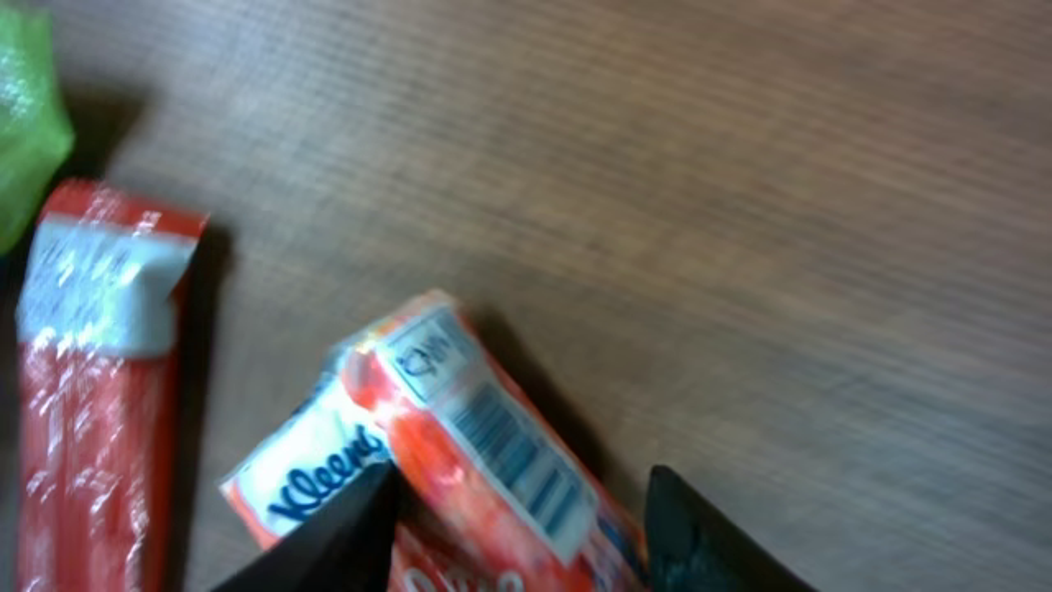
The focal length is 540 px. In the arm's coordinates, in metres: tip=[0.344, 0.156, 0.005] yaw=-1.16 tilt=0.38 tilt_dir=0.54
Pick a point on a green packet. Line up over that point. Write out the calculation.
Green packet: at (35, 122)
Where the gripper would land: (519, 490)
Gap right in the picture ≈ -0.098 m
Gap up in the picture ≈ 0.069 m
Picture right, in the arm's axes = (cos(yaw), sin(yaw)) = (cos(-1.16), sin(-1.16)) = (0.399, -0.917)
Picture up, in the arm's axes = (-sin(yaw), cos(yaw)) = (0.917, 0.399)
Move = gap right * picture right + gap up * picture up = -0.098 * (0.399, -0.917) + 0.069 * (0.917, 0.399) = (0.024, 0.117) m
Target = tip + move = (0.344, 0.156) + (0.024, 0.117) = (0.368, 0.273) m
Distance to move = sqrt(0.024^2 + 0.117^2) = 0.119 m
Lined up before moving (within 0.02 m)? 0.119 >= 0.02, so no
